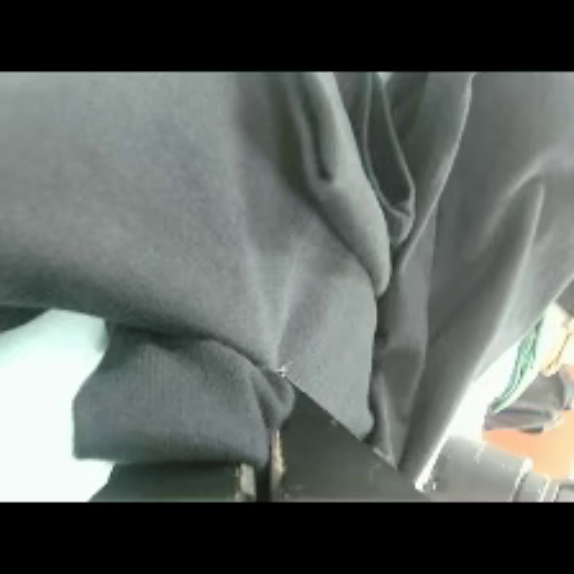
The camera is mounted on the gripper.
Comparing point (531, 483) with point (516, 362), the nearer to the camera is point (531, 483).
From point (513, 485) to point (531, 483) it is 2 cm.
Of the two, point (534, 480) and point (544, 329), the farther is point (544, 329).
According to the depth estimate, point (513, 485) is 54 cm from the camera.
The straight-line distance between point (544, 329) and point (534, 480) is 43 cm.
